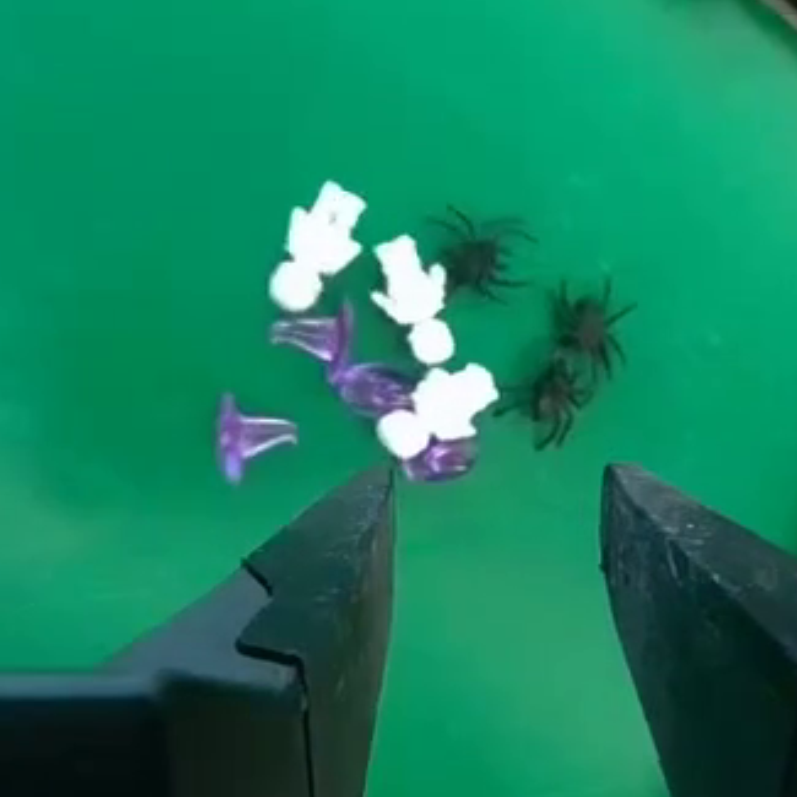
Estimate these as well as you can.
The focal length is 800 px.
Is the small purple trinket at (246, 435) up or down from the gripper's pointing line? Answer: In the gripper frame, pointing straight at the small purple trinket at (246, 435) requires the gripper to move down.
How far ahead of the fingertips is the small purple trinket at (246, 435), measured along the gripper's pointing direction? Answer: The small purple trinket at (246, 435) is 103 mm ahead.
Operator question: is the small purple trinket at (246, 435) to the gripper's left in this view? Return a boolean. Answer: True
